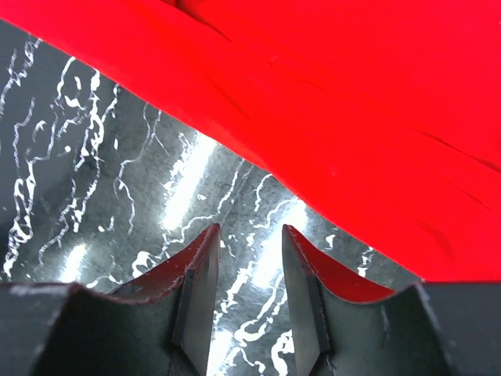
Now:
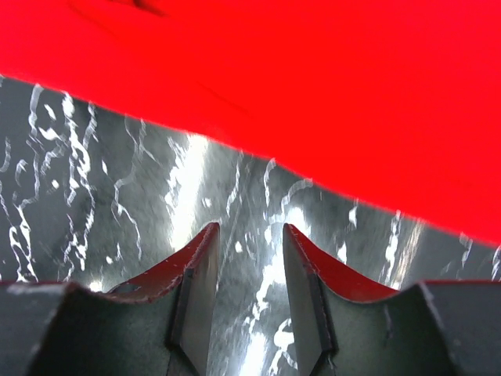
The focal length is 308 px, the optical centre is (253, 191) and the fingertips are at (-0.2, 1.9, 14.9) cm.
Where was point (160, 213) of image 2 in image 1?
[157, 197]
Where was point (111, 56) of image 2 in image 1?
[145, 46]
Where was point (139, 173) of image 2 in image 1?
[146, 157]
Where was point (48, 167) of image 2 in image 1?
[65, 131]
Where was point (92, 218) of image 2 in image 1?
[94, 187]
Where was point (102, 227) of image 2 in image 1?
[102, 197]
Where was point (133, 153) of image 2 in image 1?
[145, 138]
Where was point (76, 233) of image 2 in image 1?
[76, 198]
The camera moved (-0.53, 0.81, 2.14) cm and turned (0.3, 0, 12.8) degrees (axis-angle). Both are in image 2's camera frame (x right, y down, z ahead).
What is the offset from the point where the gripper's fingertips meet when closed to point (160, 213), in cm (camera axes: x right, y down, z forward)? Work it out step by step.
In image 1: (157, 197)
Lens distortion: small
With the camera's turn undone = (157, 197) rotated by (-0.3, 0, -12.8) degrees = (161, 220)
Shift in y = 220 − 213 = 7 px, too small to triangulate
Depth ≈ 28.2 cm
Right of the camera = (x − centre x) × depth ÷ focal length = (160 − 253) × 28.2 ÷ 308 = -8.5 cm
Down from the camera = (y − centre y) × depth ÷ focal length = (213 − 191) × 28.2 ÷ 308 = 2.0 cm
From the fingertips = (right, down, depth) − fingertips = (-8.5, 2.0, 28.2) − (-0.2, 1.9, 14.9) = (-8.3, 0.1, 13.3) cm
Between the fingers? no
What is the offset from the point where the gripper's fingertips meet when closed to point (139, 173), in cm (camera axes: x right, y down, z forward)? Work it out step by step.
In image 1: (146, 157)
Lens distortion: small
With the camera's turn undone = (146, 157) rotated by (-0.3, 0, -12.8) degrees = (141, 183)
Shift in y = 183 − 173 = 10 px
Pixels from centre = 183 − 191 = -8 px
Depth = (focal length × move down − pixels from centre × move ahead) ÷ shift = (308 × 0.81 − (-8) × 2.14) ÷ 10 = (249.48 − (-17.12)) ÷ 10 = 266.6 ÷ 10 = 26.7 cm
Right of the camera = (x − centre x) × depth ÷ focal length = (139 − 253) × 26.7 ÷ 308 = -9.9 cm
Down from the camera = (y − centre y) × depth ÷ focal length = (173 − 191) × 26.7 ÷ 308 = -1.6 cm
From the fingertips = (right, down, depth) − fingertips = (-9.9, -1.6, 26.7) − (-0.2, 1.9, 14.9) = (-9.7, -3.5, 11.8) cm
Between the fingers? no
